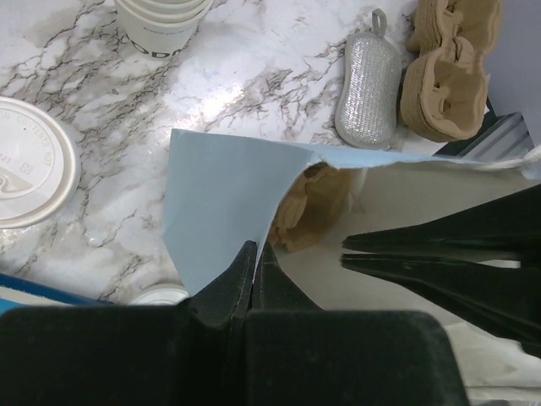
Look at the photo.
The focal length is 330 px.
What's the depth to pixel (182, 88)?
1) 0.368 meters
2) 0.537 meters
1
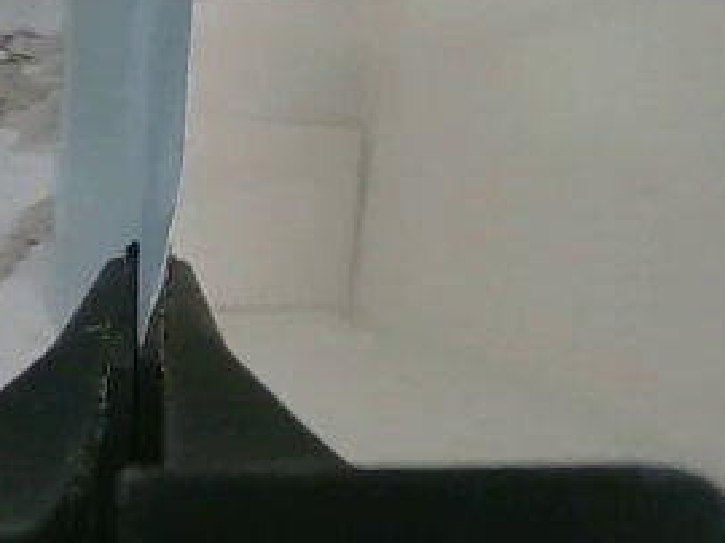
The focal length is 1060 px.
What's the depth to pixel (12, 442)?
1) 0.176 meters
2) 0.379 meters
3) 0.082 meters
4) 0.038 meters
3
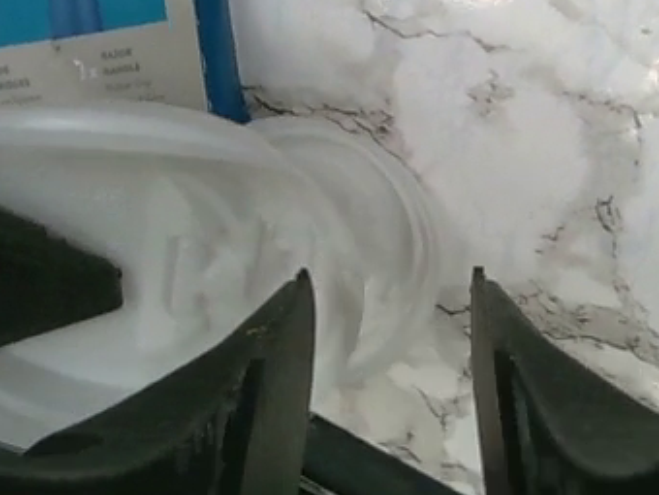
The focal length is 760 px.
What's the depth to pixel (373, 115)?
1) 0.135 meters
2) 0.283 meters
2
